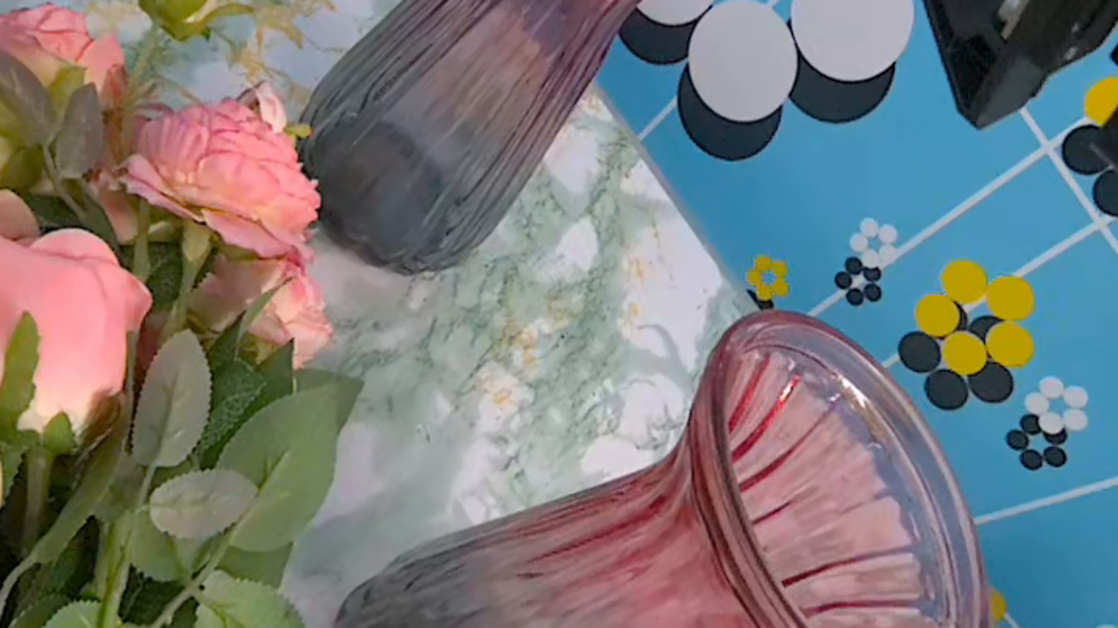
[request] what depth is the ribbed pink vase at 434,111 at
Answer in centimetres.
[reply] The camera is 44.7 centimetres from the ribbed pink vase at 434,111.
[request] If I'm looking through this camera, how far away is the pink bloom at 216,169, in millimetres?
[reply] Approximately 344 millimetres.
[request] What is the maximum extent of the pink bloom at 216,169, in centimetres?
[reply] Looks like 6.3 centimetres.
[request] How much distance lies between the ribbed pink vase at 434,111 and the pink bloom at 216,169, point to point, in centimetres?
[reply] 12.5 centimetres
